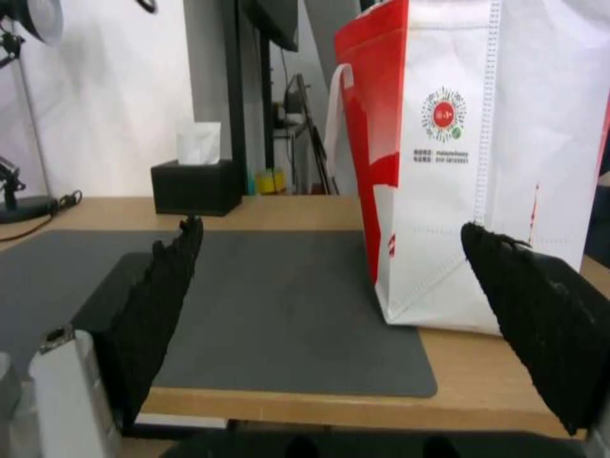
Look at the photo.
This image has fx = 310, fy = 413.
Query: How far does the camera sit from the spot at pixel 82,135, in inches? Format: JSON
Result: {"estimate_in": 38.4}
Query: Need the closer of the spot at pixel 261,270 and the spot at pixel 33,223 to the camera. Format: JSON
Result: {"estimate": "spot at pixel 261,270"}
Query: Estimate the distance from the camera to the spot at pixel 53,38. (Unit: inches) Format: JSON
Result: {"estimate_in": 30.7}
